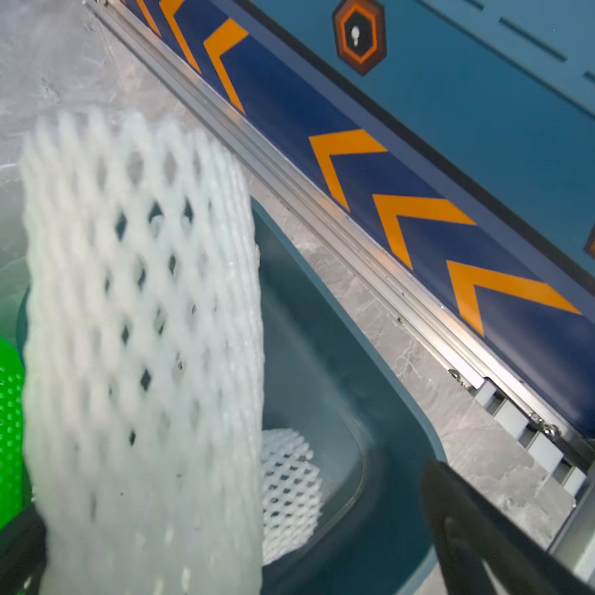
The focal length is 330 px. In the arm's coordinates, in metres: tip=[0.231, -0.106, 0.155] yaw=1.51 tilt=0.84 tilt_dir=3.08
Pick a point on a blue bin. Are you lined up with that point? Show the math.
Blue bin: at (334, 393)
Spot straight below the gripper: (261, 451)
Error right in the picture ≈ 0.053 m
Error up in the picture ≈ 0.037 m
Picture right, in the arm's axes = (cos(yaw), sin(yaw)) = (cos(1.51), sin(1.51)) = (0.061, 0.998)
Picture up, in the arm's axes = (-sin(yaw), cos(yaw)) = (-0.998, 0.061)
Move = error right × picture right + error up × picture up = 0.053 × (0.061, 0.998) + 0.037 × (-0.998, 0.061) = (-0.034, 0.055) m
Goal = tip + move = (0.231, -0.106) + (-0.034, 0.055) = (0.197, -0.051) m
Distance to move = √((-0.034)² + 0.055²) = 0.065 m
Lined up (within 0.02 m)? 0.065 ≥ 0.02, so no
